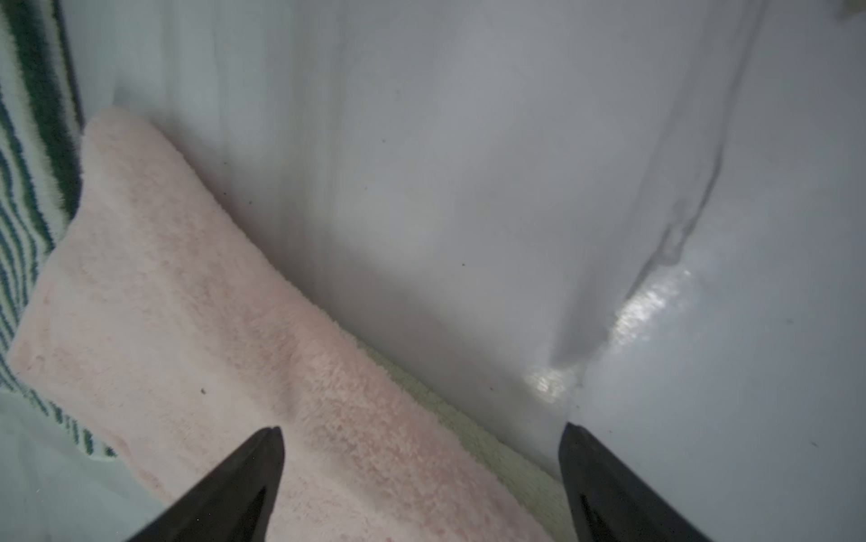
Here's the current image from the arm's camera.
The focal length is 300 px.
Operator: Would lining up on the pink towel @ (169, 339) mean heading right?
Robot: no
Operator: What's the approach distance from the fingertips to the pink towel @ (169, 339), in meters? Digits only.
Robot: 0.038
